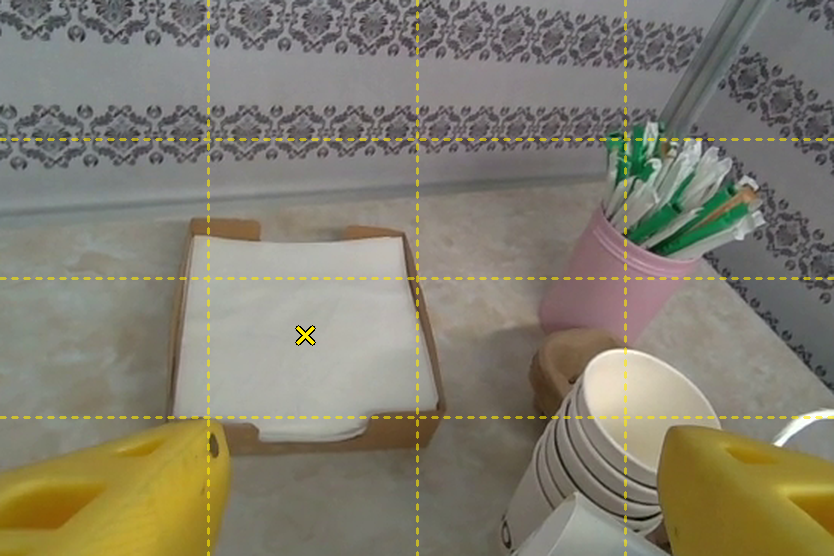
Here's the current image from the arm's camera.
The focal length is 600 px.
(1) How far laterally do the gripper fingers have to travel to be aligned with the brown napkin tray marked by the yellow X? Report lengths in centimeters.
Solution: Left: 11.7 cm
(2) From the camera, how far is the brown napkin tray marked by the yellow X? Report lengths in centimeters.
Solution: Around 50.8 cm
